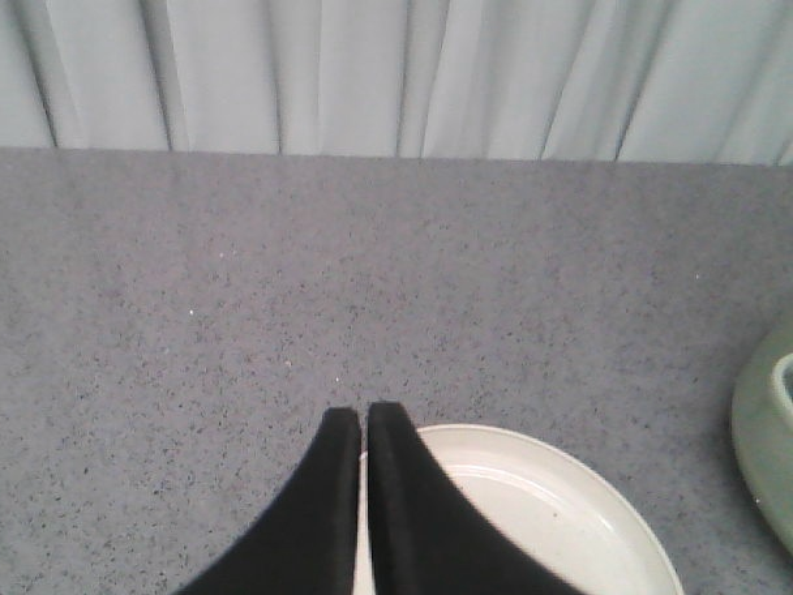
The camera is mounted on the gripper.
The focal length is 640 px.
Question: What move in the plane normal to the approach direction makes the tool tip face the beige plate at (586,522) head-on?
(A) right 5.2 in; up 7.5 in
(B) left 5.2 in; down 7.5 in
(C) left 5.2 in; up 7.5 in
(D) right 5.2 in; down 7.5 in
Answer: D

